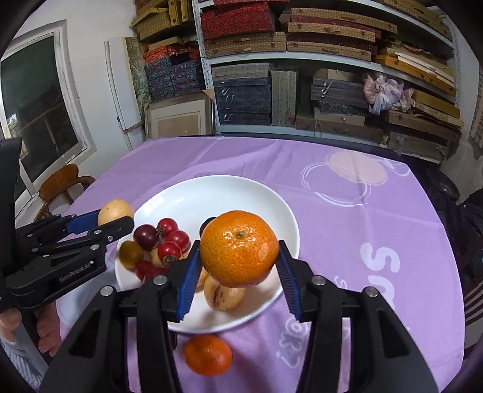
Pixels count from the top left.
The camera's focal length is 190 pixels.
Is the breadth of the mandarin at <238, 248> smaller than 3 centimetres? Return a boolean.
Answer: false
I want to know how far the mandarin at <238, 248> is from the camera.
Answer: approximately 0.098 metres
